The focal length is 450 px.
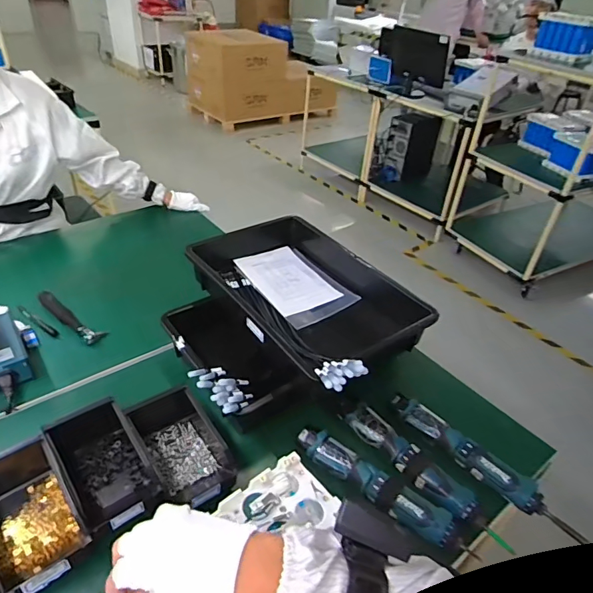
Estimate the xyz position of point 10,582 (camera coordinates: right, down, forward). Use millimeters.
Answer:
(-347, 347, 547)

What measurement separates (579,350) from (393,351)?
220.1 cm

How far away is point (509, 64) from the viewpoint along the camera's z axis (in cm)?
231.2

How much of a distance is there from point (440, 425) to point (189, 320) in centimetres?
49.1

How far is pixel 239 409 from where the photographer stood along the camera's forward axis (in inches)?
27.16

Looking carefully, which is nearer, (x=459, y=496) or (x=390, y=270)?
(x=459, y=496)

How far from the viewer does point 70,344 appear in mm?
886

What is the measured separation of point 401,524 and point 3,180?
109.8 cm

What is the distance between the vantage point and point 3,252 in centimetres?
118.5

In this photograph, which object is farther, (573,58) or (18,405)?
(573,58)

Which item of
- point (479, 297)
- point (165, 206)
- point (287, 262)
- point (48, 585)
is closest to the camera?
point (48, 585)

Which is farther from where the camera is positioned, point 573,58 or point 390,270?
point 390,270

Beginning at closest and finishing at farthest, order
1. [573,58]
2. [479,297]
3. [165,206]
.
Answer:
[165,206], [573,58], [479,297]

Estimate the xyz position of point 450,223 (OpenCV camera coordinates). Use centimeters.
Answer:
(90.5, -42.8, 265.3)

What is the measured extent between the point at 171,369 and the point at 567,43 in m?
2.38

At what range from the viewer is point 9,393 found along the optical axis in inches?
29.78

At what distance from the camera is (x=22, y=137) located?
1038mm

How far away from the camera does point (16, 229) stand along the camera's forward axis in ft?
3.77

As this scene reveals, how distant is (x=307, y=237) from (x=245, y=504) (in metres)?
0.64

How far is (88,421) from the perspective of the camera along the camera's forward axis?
28.25 inches

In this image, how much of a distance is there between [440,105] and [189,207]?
6.243 feet

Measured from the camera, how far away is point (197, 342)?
0.87 meters

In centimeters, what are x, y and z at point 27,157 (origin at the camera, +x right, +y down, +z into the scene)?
(-63.3, -32.6, 106.1)
